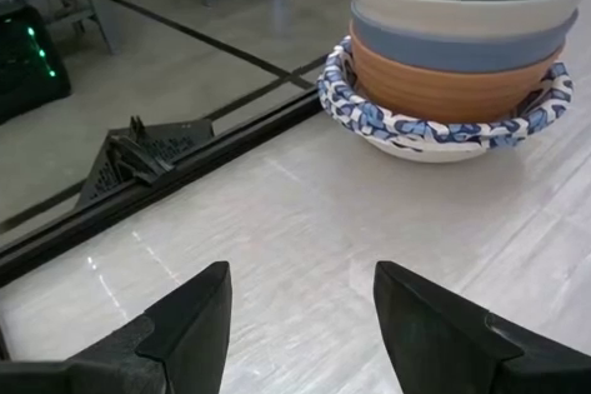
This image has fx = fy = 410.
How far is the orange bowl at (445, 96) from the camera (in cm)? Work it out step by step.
Real span ≈ 12.1 cm
Opposite edges: (355, 71), (534, 88)
Apparent span = √((534 - 355)² + (88 - 71)²) = 180 px
Distance from the camera = focal length × real span / apparent span = 410 × 12.1 / 180 = 27.6 cm
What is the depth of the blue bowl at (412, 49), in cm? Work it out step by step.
Real span ≈ 13.2 cm
Opposite edges: (353, 34), (562, 43)
Apparent span = √((562 - 353)² + (43 - 34)²) = 209 px
Distance from the camera = focal length × real span / apparent span = 410 × 13.2 / 209 = 25.9 cm
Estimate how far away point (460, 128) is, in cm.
26.5
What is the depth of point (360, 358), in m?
0.234
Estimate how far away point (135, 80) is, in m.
1.989
